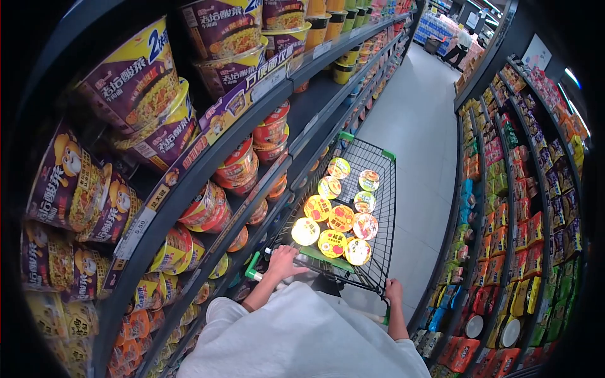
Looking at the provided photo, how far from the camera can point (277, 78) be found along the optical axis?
0.335 m

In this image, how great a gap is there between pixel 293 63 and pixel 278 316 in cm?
51.9

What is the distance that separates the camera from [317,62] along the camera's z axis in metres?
0.415

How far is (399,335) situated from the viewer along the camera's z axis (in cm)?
37.9

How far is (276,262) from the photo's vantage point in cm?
57.5

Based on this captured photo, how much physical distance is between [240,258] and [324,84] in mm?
951

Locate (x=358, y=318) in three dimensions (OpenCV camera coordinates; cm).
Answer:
(14.6, 31.2, 39.1)

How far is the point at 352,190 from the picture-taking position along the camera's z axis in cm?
122.7

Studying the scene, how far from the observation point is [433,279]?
1.374 m

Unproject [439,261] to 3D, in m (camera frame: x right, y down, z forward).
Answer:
(1.367, 0.660, 1.431)

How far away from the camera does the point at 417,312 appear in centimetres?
126.3

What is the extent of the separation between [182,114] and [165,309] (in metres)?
0.568

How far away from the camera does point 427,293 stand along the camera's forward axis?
1346mm

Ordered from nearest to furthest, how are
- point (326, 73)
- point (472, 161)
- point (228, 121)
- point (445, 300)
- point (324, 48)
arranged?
point (228, 121) < point (324, 48) < point (326, 73) < point (445, 300) < point (472, 161)

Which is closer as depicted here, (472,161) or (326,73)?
(326,73)

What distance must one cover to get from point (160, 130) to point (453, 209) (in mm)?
2380

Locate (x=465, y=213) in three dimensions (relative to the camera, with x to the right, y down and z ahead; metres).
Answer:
(1.719, 0.204, 1.443)

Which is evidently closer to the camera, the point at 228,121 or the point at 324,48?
the point at 228,121

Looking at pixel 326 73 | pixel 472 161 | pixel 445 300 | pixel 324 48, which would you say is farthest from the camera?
pixel 472 161

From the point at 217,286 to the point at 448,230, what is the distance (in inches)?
81.86

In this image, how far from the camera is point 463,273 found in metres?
1.084

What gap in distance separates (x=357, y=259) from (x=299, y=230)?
1.061 ft

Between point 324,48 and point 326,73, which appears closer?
point 324,48
